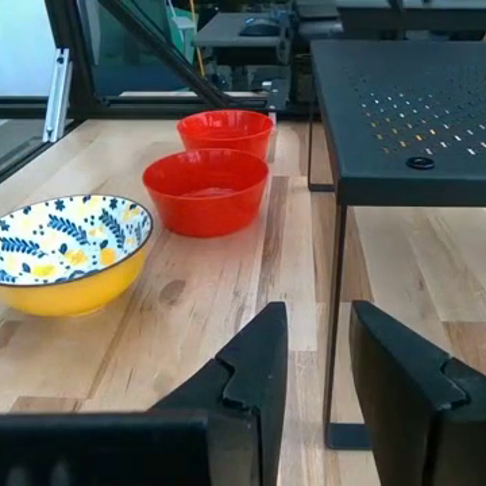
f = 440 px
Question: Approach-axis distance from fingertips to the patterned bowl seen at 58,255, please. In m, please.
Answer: 0.22 meters.

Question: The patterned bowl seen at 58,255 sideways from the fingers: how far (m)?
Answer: Left: 0.19 meters.

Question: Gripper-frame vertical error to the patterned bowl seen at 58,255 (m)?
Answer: Down: 0.07 meters.

